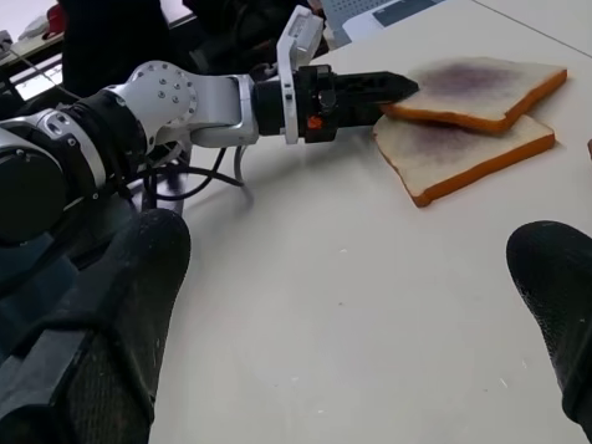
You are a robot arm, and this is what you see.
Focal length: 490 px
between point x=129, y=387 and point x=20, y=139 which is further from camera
In terms of distance to the camera, between point x=129, y=387 and point x=20, y=139 the larger belongs to point x=20, y=139.
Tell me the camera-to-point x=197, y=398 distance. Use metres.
The camera sees point x=197, y=398 at a depth of 0.291 m.
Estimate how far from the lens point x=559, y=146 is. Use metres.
Point x=559, y=146 sits 0.335 m from the camera.
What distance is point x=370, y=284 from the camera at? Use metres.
Relative to the camera, point x=370, y=284 sits at a depth of 0.309 m.
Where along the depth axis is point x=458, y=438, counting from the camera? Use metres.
Measured from the camera, point x=458, y=438 is 0.213 m away.
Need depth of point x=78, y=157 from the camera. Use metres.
In this image, the depth of point x=78, y=157 is roughly 0.340 m.
